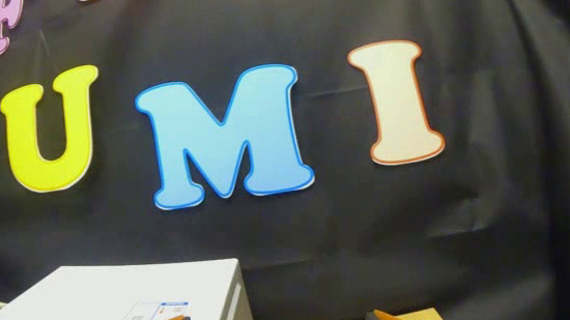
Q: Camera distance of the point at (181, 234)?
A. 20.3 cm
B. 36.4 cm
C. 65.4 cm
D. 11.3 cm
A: C.
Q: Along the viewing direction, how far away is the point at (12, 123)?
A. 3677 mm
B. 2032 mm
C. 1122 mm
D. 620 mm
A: D.
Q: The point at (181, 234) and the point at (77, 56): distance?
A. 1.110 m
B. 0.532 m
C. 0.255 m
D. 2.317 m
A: B.
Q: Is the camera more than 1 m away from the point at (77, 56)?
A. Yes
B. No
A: B.
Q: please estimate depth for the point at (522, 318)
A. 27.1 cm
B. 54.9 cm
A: B.
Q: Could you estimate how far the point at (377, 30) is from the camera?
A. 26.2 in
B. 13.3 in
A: A.
